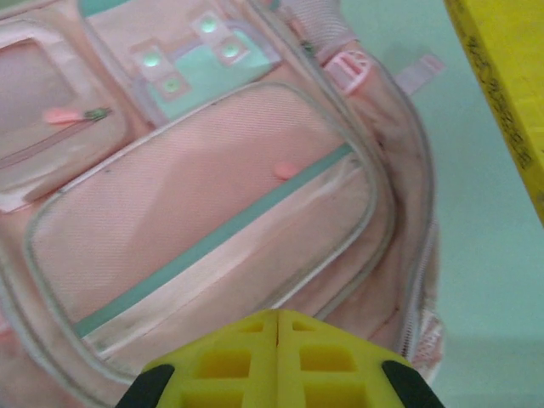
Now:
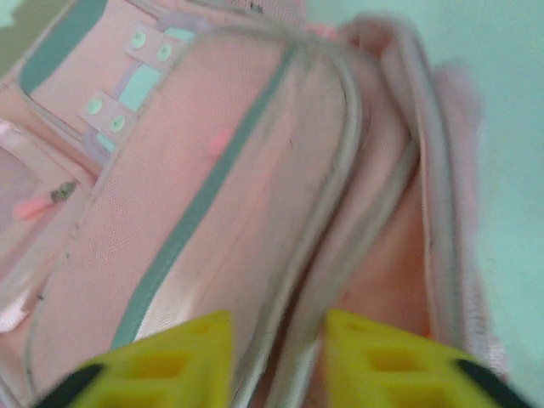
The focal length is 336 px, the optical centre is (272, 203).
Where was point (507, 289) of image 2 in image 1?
hidden
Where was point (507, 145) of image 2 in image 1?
hidden
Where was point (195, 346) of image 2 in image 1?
on the gripper
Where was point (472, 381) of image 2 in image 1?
on the gripper
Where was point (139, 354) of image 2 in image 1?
on the gripper
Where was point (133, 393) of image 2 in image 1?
on the gripper
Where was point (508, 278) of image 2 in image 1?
hidden
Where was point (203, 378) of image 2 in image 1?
on the gripper
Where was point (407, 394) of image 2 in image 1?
on the gripper
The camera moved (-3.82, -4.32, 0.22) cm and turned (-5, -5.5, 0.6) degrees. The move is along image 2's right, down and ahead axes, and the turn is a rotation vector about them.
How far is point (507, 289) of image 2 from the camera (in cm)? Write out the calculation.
Match in image 1: hidden, so can't triangulate
Depth ≈ 26.4 cm
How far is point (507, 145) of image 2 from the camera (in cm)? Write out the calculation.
Match in image 1: hidden, so can't triangulate
Depth ≈ 29.8 cm
